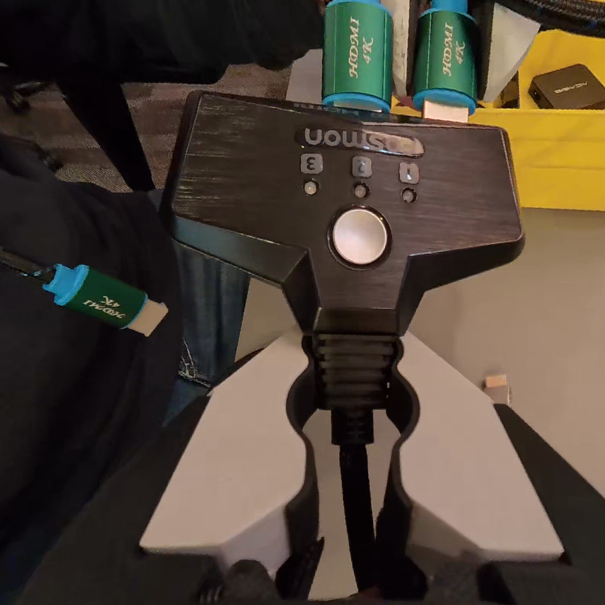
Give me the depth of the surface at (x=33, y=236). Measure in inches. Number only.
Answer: 11.4
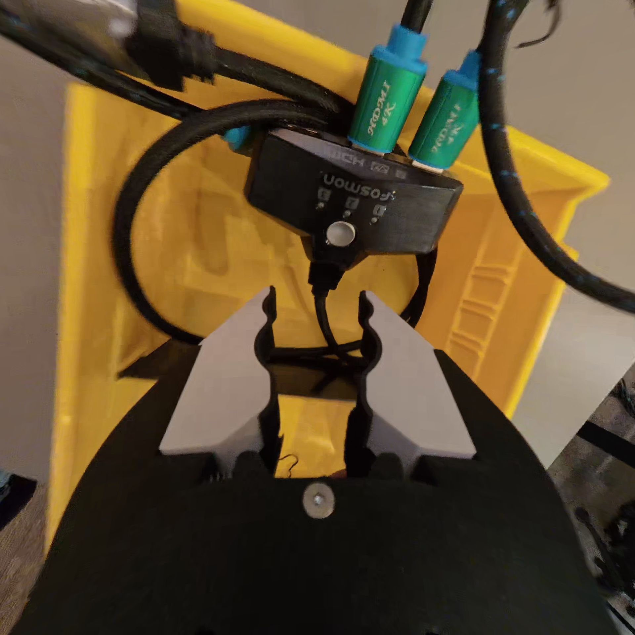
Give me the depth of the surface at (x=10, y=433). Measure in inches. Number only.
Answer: 7.7
